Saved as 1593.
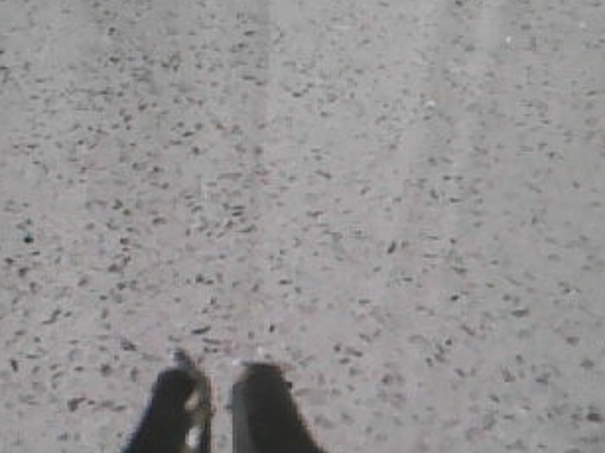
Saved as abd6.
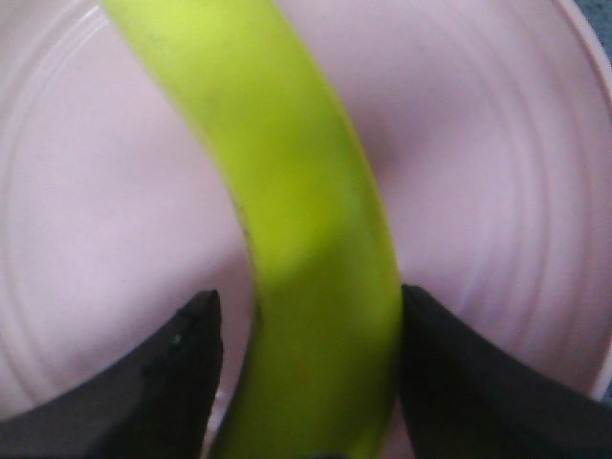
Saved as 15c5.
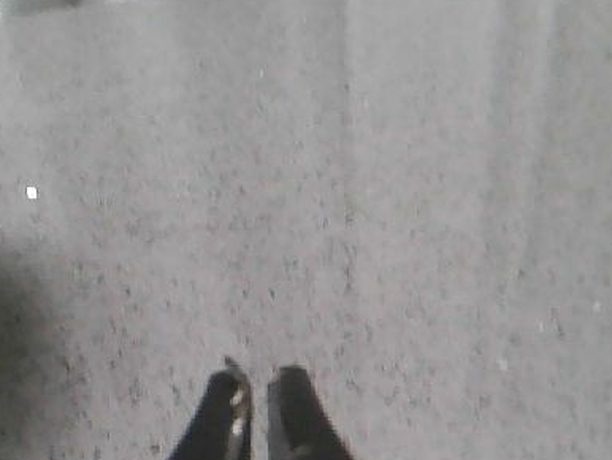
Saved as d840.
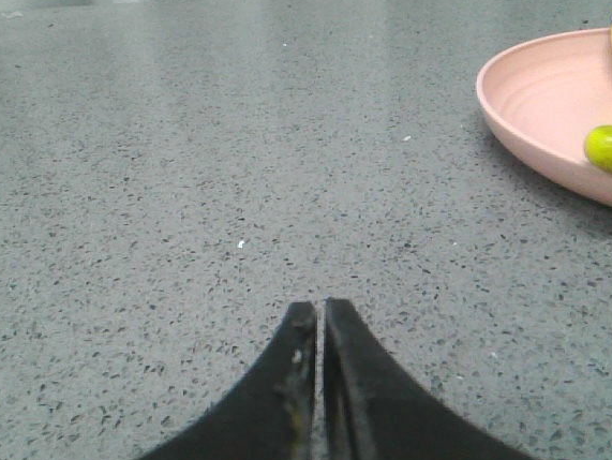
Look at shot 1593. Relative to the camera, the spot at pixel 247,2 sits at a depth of 0.289 m.
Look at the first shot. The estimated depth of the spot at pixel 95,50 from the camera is 0.262 m.
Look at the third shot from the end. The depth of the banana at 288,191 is 0.118 m.
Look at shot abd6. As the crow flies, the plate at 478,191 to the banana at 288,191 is 0.059 m.
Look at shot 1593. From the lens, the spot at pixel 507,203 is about 0.220 m away.
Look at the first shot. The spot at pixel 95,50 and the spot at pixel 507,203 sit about 0.119 m from each other.
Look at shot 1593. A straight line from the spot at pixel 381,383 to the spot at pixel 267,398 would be 0.077 m long.
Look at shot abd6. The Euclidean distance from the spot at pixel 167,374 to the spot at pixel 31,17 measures 0.125 m.
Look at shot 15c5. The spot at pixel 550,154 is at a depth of 0.395 m.
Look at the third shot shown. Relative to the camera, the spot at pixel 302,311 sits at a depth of 0.319 m.
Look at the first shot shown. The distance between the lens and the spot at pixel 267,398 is 0.102 m.
